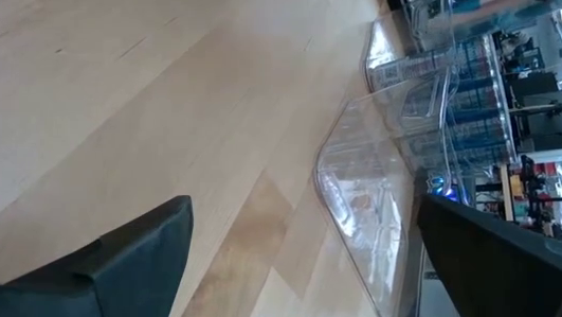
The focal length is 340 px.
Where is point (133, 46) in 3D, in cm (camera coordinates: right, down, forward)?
(-7.4, -5.7, 17.1)

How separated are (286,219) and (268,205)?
0.023m

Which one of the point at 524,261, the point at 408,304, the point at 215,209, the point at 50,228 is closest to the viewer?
the point at 524,261

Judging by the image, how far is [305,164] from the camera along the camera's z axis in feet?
0.959

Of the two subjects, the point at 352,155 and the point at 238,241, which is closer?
the point at 238,241

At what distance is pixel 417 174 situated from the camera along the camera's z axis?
0.561m

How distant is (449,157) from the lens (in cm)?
51.3

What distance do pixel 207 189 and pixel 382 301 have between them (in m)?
0.276

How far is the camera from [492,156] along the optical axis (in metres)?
0.490

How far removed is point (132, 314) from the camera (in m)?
0.071

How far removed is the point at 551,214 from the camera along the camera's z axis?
3.305m

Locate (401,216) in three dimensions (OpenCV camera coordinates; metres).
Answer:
(0.165, 0.080, 0.480)

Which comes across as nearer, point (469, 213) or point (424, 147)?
point (469, 213)

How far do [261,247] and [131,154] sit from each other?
10.9 cm

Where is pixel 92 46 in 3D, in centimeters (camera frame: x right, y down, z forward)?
(-8.6, -5.1, 15.3)

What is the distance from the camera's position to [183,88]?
19.5cm

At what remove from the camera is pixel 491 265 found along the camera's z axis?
7.9 cm

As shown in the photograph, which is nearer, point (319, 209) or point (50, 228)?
point (50, 228)

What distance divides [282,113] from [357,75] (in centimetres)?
18.6

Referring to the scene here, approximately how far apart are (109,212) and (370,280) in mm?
292

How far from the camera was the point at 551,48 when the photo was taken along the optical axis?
3671 mm

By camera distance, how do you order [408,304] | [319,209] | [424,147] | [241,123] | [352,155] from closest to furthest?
1. [241,123]
2. [319,209]
3. [352,155]
4. [408,304]
5. [424,147]

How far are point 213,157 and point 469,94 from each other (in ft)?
1.202
